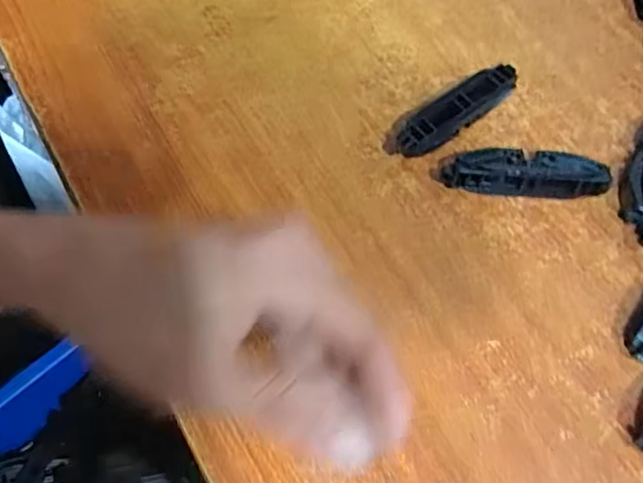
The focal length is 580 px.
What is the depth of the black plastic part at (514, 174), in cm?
28.8
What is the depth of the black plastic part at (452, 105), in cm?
30.2
